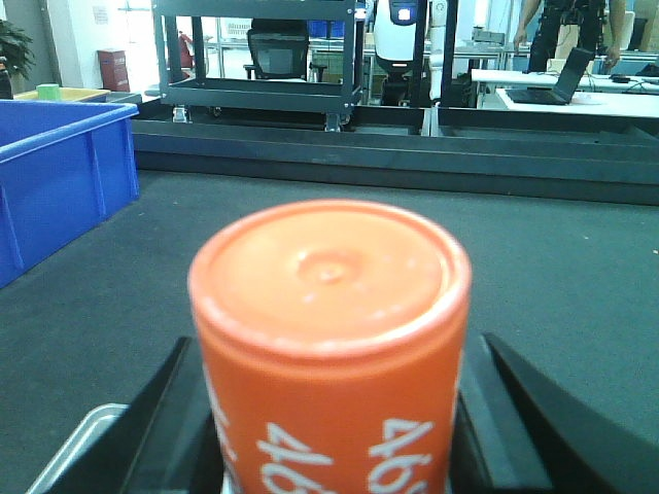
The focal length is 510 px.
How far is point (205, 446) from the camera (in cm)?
7.8
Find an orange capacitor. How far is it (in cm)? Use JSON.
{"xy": [330, 329], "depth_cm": 7.2}
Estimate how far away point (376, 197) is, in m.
0.977
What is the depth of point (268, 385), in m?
0.072
